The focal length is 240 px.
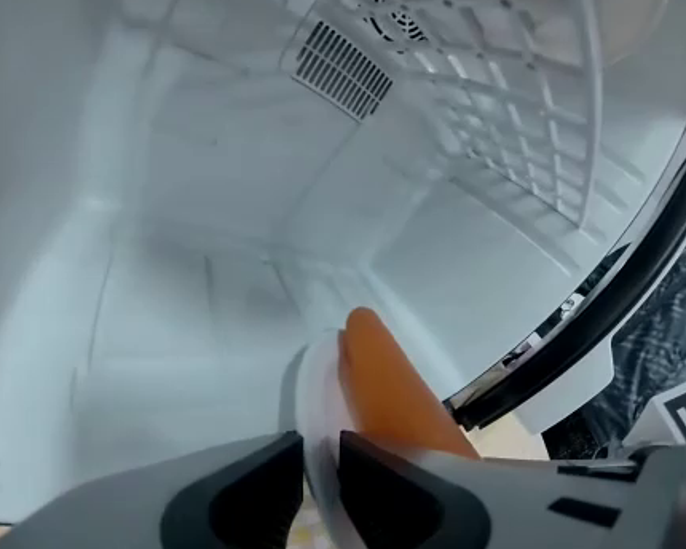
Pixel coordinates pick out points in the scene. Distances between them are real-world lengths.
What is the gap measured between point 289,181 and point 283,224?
4.4 cm

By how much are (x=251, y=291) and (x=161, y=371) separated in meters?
0.092

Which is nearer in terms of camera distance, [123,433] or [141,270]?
[123,433]

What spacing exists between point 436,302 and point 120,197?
0.331 meters

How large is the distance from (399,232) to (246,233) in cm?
19.9

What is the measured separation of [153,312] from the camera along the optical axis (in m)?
0.113

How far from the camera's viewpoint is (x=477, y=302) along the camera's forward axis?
251 millimetres

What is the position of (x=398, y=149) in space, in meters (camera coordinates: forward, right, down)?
(0.251, 0.060, -0.136)

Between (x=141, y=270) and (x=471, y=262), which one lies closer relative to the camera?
(x=141, y=270)

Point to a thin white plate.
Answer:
[316,380]

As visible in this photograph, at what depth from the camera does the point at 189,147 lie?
15.4 centimetres

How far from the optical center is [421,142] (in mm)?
258

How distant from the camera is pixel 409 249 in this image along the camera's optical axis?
318 millimetres

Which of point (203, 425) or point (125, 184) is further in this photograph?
point (125, 184)

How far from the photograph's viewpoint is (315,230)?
0.264 metres

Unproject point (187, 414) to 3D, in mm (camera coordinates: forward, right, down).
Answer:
(86, -72, 63)

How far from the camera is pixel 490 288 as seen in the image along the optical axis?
0.798ft

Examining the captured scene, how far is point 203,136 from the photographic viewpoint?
6.13 inches
